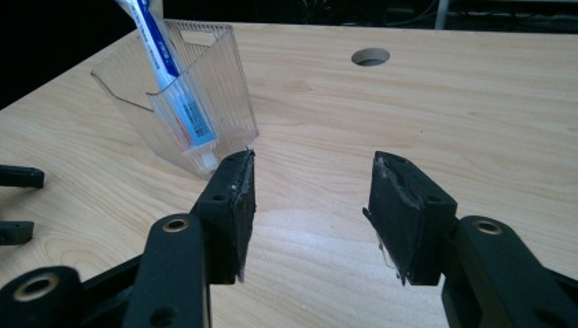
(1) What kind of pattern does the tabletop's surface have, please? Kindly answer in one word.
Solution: Woodgrain
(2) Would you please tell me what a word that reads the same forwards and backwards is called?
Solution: A palindrome
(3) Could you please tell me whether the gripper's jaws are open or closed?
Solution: They are open
(4) Can you tell me whether the point at <146, 18> or the point at <386, 121> is closer to the camera? Answer in JSON.
Solution: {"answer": "point at <146, 18>"}
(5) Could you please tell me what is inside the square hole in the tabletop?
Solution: The hole is round, not square
